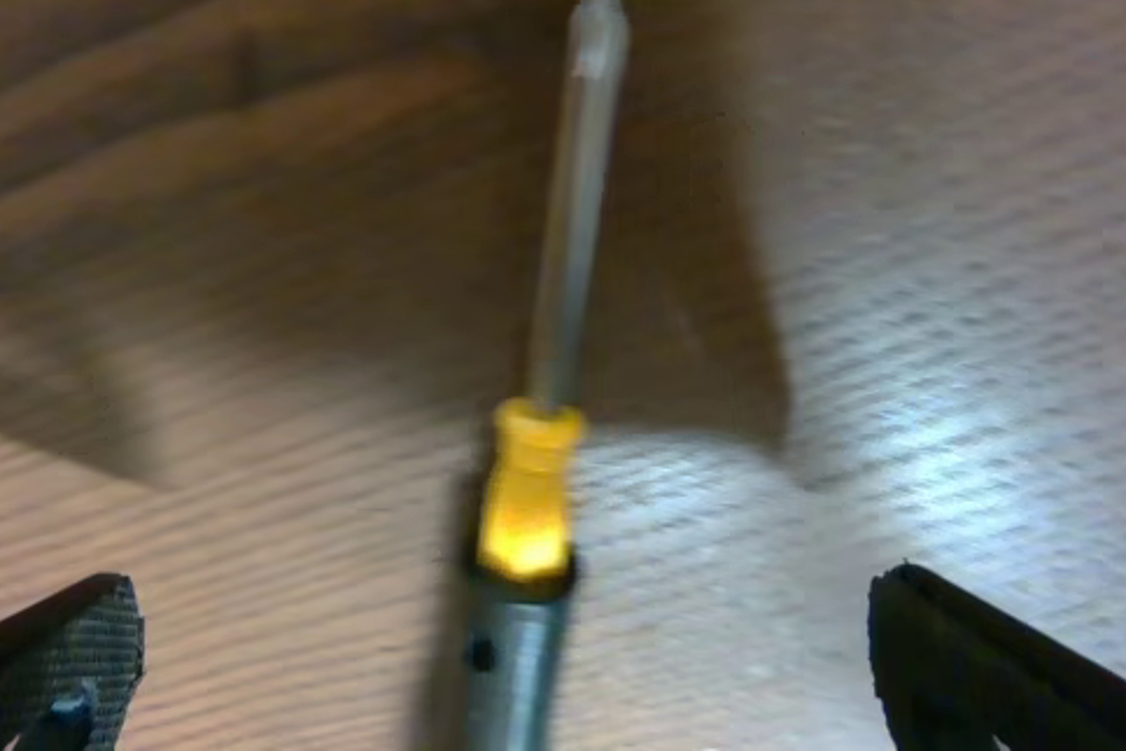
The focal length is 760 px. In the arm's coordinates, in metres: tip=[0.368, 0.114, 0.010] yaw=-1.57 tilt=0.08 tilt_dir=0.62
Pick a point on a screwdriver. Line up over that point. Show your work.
Screwdriver: pixel (518, 563)
Spot straight below the gripper: (511, 517)
Error right in the image ~ 0.001 m
Error up in the image ~ -0.008 m
Image right, in the arm's axes = (cos(yaw), sin(yaw)) = (cos(-1.57), sin(-1.57)) = (0.001, -1.000)
Image up, in the arm's axes = (-sin(yaw), cos(yaw)) = (1.000, 0.001)
Move = error right * image right + error up * image up = 0.001 * (0.001, -1.000) + (-0.008) * (1.000, 0.001) = (-0.008, -0.001) m
Target = tip + move = (0.368, 0.114) + (-0.008, -0.001) = (0.360, 0.113) m
Distance to move = sqrt((-0.008)**2 + (-0.001)**2) = 0.008 m
Lined up already (within 0.02 m)? 0.008 < 0.02, so yes
